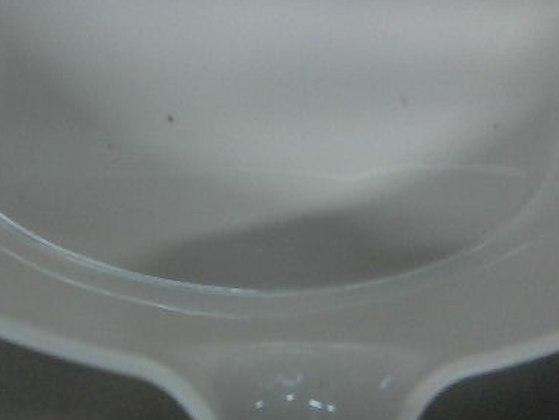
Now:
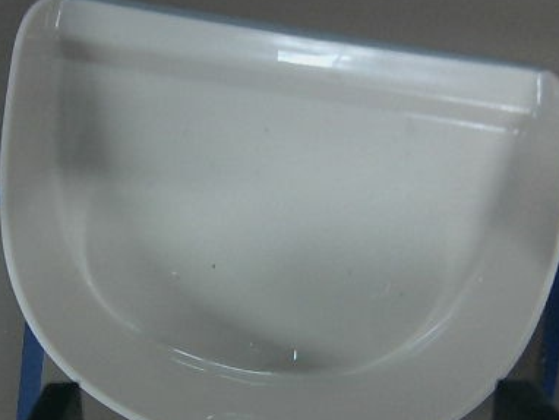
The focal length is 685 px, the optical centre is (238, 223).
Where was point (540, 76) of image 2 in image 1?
out of view
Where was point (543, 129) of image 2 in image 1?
out of view
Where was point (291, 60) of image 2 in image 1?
out of view
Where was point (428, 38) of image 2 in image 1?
out of view
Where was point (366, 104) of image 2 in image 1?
out of view
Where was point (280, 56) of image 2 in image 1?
out of view
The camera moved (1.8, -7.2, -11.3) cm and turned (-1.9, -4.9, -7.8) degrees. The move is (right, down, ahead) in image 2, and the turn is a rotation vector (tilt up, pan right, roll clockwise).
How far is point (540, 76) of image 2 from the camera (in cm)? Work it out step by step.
Same point in image 1: out of view, so can't triangulate
Depth ≈ 29.8 cm
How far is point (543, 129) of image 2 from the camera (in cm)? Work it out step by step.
Same point in image 1: out of view, so can't triangulate
Depth ≈ 29.2 cm
